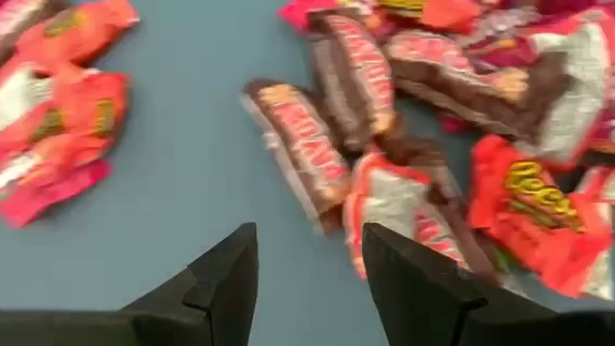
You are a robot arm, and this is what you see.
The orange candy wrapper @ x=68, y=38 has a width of 1.4 in.
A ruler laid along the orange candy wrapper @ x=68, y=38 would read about 3.0 in.
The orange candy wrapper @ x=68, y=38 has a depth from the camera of 9.1 in.
